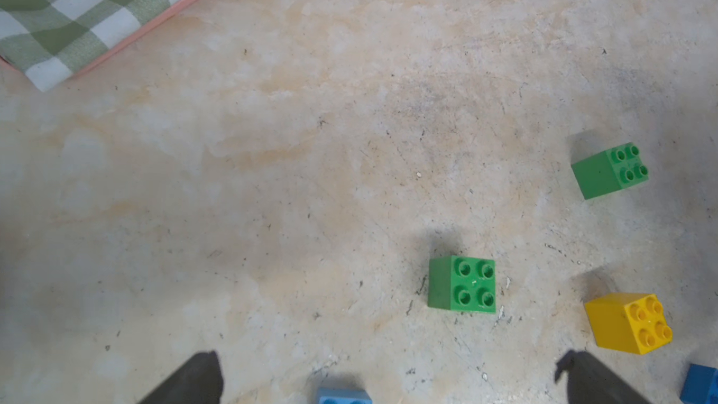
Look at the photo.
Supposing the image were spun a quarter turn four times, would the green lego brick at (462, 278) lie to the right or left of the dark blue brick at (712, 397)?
left
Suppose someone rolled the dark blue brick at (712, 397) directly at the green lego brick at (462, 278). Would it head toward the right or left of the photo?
left
